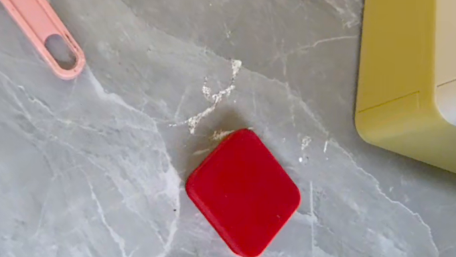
Not the length, the width: how wide is the red velvet rounded-square brooch box? (Unit: cm) about 5.5cm
